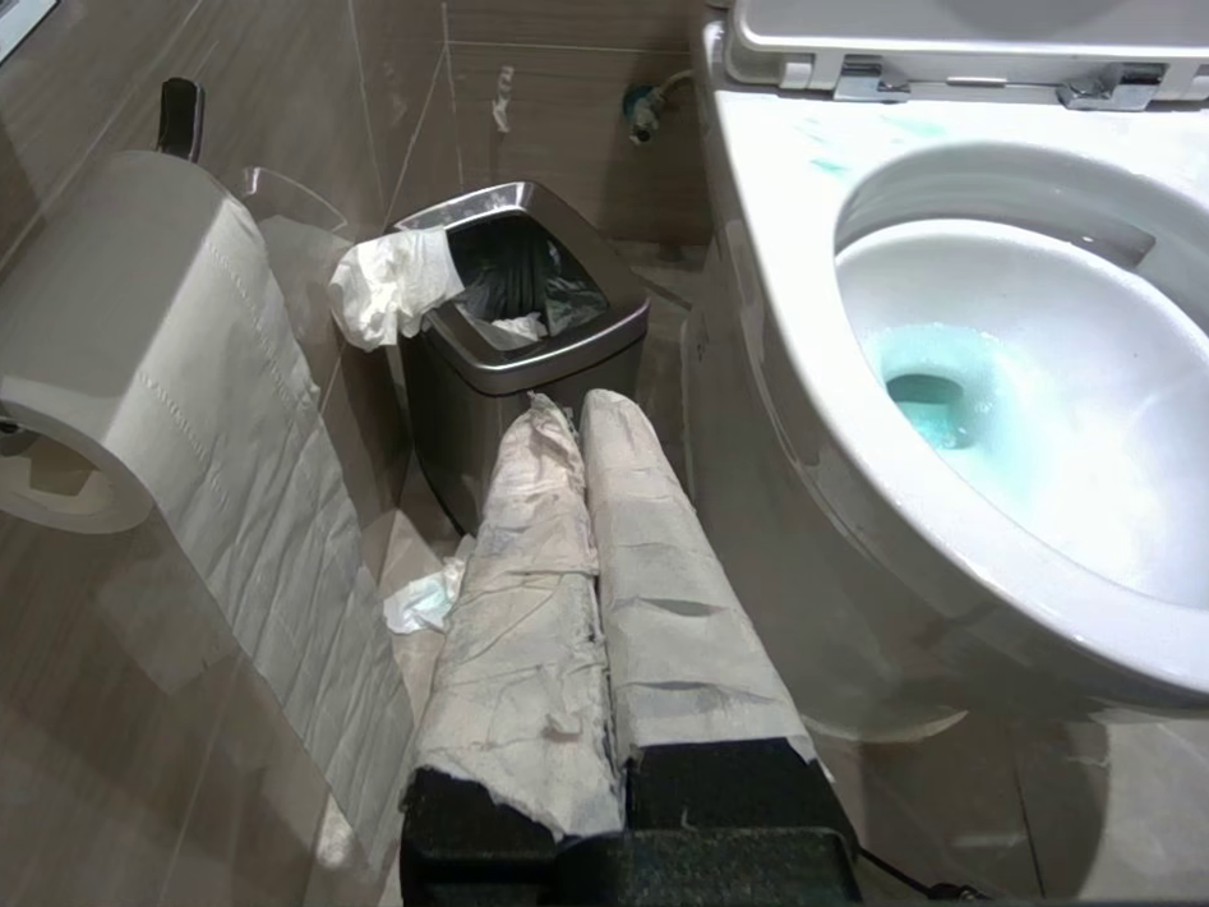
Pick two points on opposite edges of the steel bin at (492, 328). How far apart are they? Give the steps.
Physical size ~ 22.8 cm
Endpoints: (405, 402), (599, 239)
Size in the image = sqrt((599 - 405)**2 + (402 - 239)**2) = 253 px
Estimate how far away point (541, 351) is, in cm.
66.1
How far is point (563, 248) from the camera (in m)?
0.743
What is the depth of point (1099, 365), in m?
0.623
